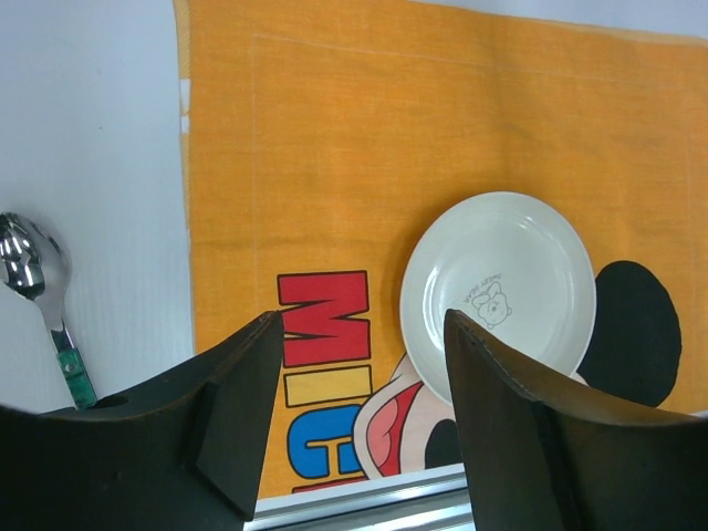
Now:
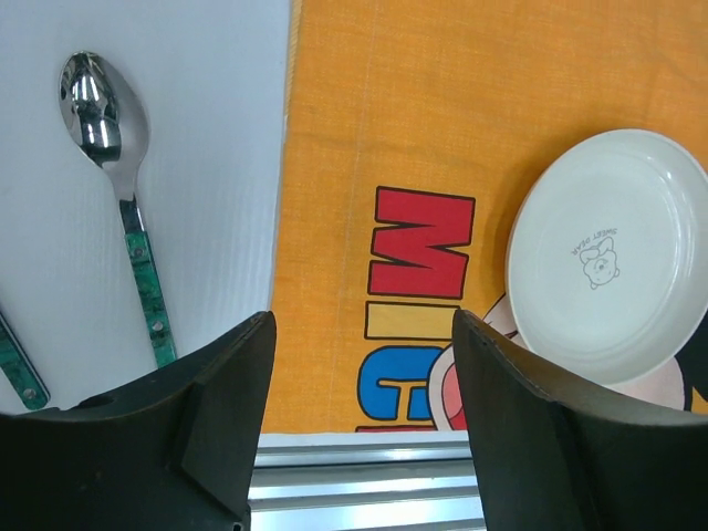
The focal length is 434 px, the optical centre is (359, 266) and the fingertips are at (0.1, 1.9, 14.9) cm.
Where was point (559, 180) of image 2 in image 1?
[438, 241]
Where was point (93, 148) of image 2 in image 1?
[21, 288]
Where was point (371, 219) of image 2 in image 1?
[276, 304]
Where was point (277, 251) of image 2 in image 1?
[196, 344]
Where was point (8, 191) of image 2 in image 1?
out of view
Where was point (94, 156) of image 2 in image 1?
[22, 295]
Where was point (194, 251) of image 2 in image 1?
[121, 357]
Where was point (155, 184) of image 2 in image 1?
[80, 306]
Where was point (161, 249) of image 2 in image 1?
[92, 360]
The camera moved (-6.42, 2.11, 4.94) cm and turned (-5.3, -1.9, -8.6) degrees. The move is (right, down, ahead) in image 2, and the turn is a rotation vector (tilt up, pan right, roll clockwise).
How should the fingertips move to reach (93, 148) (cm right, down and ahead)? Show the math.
Same point in image 1: (21, 288)
Lens distortion: small
Without the rotation = (21, 288) rotated by (5.3, 1.9, 8.6) degrees = (45, 199)
Shift in y = 199 - 148 = 51 px
Pixels from centre = 199 - 266 = -67 px
Depth = (focal length * move down - pixels from centre * move ahead) / shift = (434 * 2.11 - (-67) * 4.94) / 51 = (915.74 - (-330.98)) / 51 = 1246.72 / 51 = 24.4 cm
Right of the camera: about -15.2 cm
Down from the camera: about -6.7 cm
Offset = (right, down, depth) - fingertips = (-15.2, -6.7, 24.4) - (0.1, 1.9, 14.9) = (-15.3, -8.6, 9.5) cm
Is that point where the fingertips would close? no
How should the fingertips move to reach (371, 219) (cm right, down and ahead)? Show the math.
Same point in image 1: (276, 304)
Lens distortion: small
Without the rotation = (276, 304) rotated by (5.3, 1.9, 8.6) degrees = (289, 252)
Shift in x = 289 - 371 = -82 px
Pixels from centre = 289 - 359 = -70 px
Depth = (focal length * move right - pixels from centre * move ahead) / shift = (434 * (-6.42) - (-70) * 4.94) / (-82) = (-2786.28 - (-345.8)) / (-82) = -2440.48 / (-82) = 29.8 cm
Right of the camera = (x - centre x) * depth / focal length = (371 - 359) * 29.8 / 434 = 0.8 cm
Down from the camera = (y - centre y) * depth / focal length = (219 - 266) * 29.8 / 434 = -3.2 cm
Offset = (right, down, depth) - fingertips = (0.8, -3.2, 29.8) - (0.1, 1.9, 14.9) = (0.7, -5.1, 14.9) cm
Is that point where the fingertips would close? no
